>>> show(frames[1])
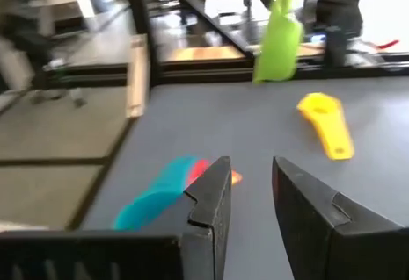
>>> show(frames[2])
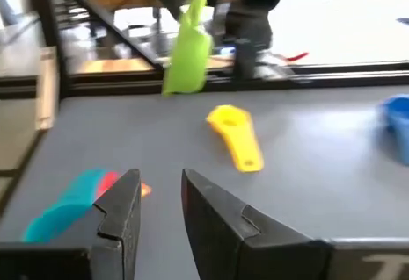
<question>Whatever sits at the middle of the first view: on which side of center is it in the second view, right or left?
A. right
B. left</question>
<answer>B</answer>
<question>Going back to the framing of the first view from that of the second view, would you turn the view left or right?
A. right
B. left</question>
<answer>B</answer>
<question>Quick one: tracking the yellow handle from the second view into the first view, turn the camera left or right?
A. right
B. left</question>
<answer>A</answer>
